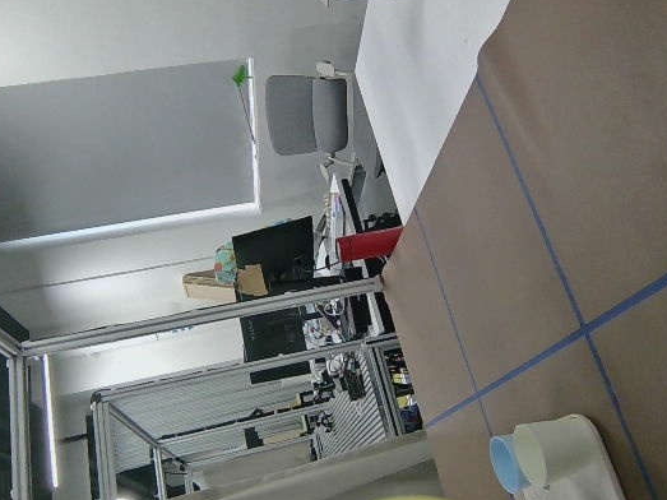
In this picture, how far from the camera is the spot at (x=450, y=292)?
Looks like 1.125 m.
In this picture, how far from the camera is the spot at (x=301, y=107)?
Looks like 3.178 m.
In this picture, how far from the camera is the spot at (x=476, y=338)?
Looks like 1.040 m.
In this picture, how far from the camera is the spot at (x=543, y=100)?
Looks like 0.713 m.
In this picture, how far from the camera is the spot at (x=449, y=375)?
Looks like 1.213 m.
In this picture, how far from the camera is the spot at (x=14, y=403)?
Looks like 1.355 m.
